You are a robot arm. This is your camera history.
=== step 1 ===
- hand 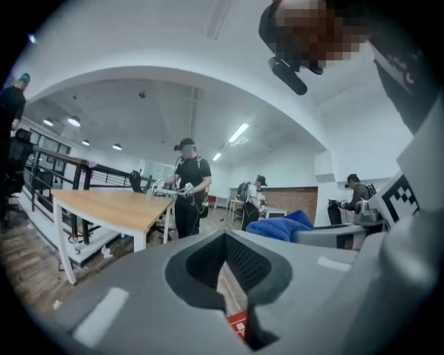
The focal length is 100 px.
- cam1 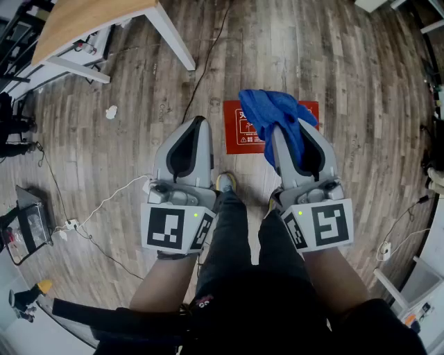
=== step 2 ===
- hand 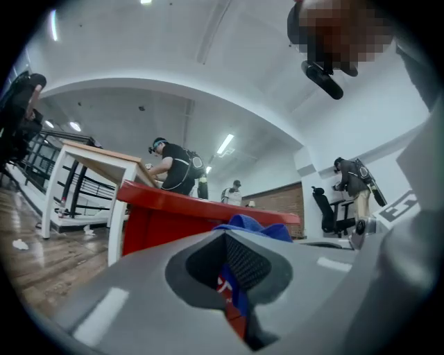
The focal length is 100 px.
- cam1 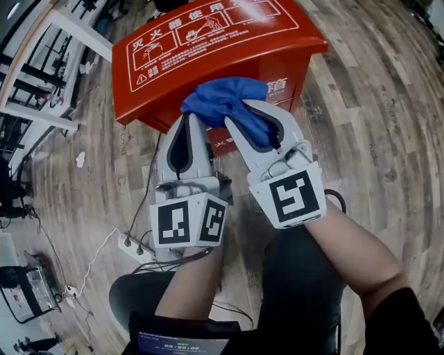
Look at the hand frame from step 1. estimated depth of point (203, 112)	2.8 m
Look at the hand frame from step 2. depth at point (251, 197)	3.9 m
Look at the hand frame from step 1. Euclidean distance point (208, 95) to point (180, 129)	2.0 m
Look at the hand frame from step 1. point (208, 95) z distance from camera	2.2 m
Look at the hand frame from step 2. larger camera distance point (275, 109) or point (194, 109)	point (194, 109)
